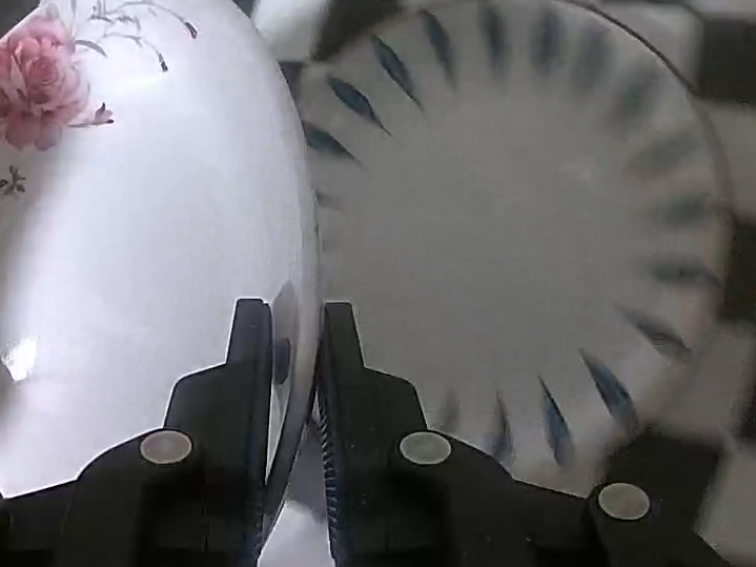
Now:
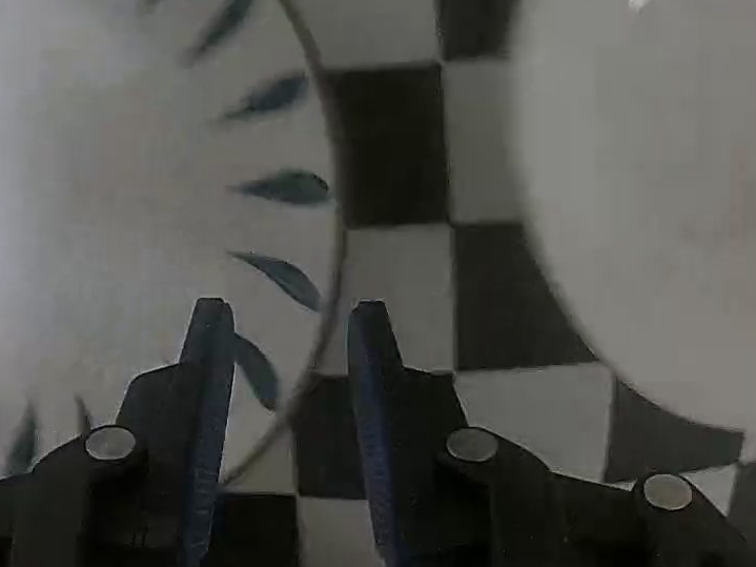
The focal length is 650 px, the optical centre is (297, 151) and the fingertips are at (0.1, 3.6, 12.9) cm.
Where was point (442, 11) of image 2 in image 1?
out of view
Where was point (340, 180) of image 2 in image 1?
[724, 283]
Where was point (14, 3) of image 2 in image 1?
[510, 95]
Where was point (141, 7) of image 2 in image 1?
[608, 127]
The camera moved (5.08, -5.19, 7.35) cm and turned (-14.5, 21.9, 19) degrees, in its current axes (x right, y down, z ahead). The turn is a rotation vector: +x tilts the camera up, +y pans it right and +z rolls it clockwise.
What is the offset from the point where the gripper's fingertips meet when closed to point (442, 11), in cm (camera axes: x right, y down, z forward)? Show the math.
Same point in image 1: out of view, so can't triangulate
Depth ≈ 15.7 cm
Right of the camera ≈ 3.6 cm
Down from the camera ≈ -3.5 cm
From the fingertips = (right, down, depth) - fingertips = (3.6, -3.5, 15.7) - (0.1, 3.6, 12.9) = (3.5, -7.1, 2.8) cm
Between the fingers? no
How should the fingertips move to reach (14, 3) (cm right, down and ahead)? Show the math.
Same point in image 1: (510, 95)
Lens distortion: too large to triangulate
Depth ≈ 18.0 cm
Right of the camera ≈ -8.6 cm
Down from the camera ≈ -4.5 cm
From the fingertips = (right, down, depth) - fingertips = (-8.6, -4.5, 18.0) - (0.1, 3.6, 12.9) = (-8.7, -8.1, 5.1) cm
Between the fingers? no
